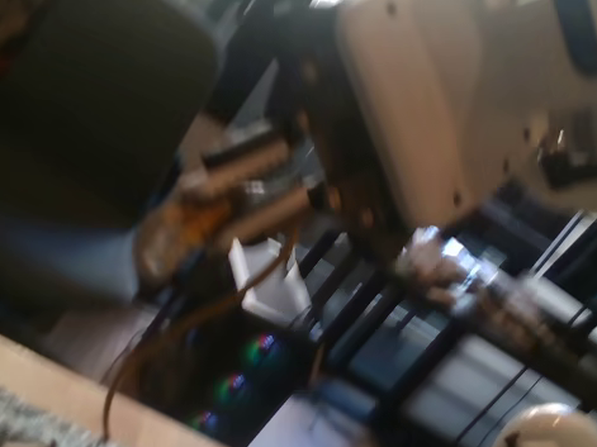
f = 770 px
[request] i need the depth for the point at (20, 103)
Reply in plain English.
[reply] From the lens, the point at (20, 103) is about 1.69 m away.
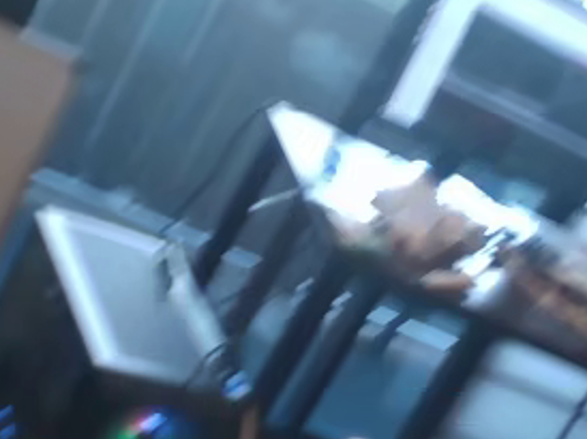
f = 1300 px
[request] i need the depth for the point at (65, 84)
Reply in plain English.
[reply] From the lens, the point at (65, 84) is about 2.25 m away.
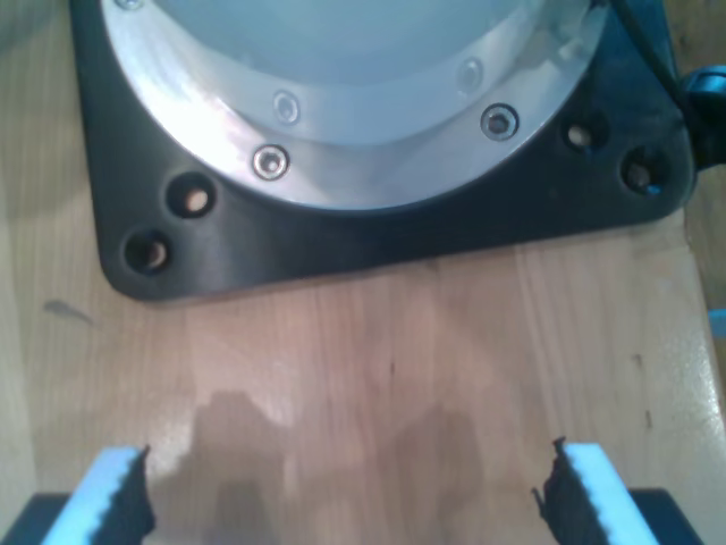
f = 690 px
[request] i need the depth for the point at (439, 327)
Reply in plain English.
[reply] From the lens, the point at (439, 327) is about 0.17 m away.
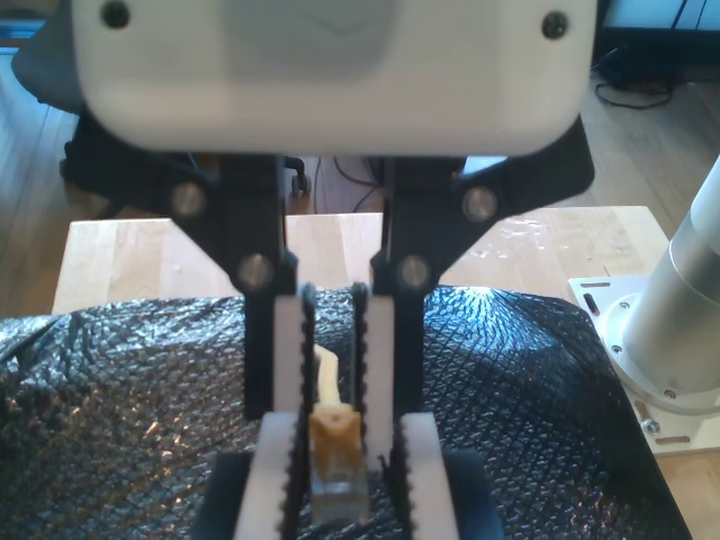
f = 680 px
[request] i need the depth for the point at (678, 216)
Reply in plain English.
[reply] From the lens, the point at (678, 216) is about 2.07 m away.
